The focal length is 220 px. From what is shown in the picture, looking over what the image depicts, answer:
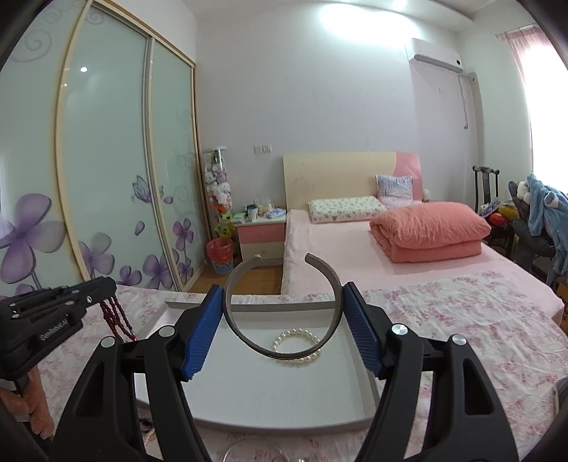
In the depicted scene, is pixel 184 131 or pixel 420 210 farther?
pixel 184 131

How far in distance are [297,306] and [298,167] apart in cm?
187.8

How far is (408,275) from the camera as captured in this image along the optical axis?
3.048ft

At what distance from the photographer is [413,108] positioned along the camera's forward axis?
183.5 cm

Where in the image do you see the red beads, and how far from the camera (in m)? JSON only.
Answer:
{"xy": [117, 320], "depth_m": 0.167}

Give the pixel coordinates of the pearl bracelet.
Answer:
[295,332]

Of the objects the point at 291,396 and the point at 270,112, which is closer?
the point at 291,396

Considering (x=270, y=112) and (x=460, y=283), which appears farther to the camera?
(x=270, y=112)

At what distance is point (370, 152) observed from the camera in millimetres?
1974

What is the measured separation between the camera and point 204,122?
2010 millimetres

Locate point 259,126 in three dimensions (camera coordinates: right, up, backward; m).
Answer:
(-0.239, 1.041, -2.016)

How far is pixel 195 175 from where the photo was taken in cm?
204.4

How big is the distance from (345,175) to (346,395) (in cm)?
206.1

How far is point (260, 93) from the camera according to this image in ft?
6.257

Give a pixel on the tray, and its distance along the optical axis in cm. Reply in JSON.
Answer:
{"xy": [249, 398], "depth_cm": 20.0}

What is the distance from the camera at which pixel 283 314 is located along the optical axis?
0.333 meters

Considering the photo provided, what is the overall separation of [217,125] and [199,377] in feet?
7.475

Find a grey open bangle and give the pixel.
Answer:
(265, 352)

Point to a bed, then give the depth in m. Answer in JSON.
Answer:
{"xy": [355, 256], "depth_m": 1.184}

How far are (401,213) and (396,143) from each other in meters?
1.287

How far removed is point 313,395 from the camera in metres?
0.199

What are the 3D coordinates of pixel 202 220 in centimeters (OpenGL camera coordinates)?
(-84.6, 10.3, -217.3)
